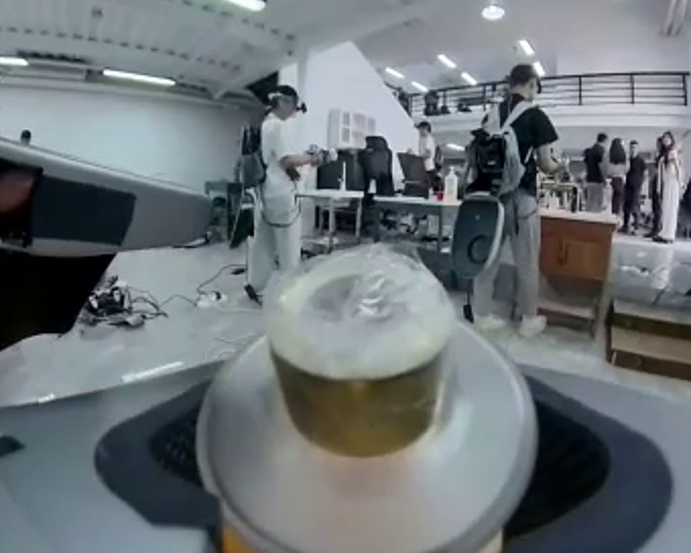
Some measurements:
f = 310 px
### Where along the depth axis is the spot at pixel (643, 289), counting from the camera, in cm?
150.8 centimeters

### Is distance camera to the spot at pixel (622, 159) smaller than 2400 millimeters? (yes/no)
no

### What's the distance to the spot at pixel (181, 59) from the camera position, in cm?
359.6 centimeters

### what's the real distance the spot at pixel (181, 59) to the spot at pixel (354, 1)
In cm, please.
294.0 centimeters

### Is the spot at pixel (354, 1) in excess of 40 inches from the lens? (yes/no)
yes

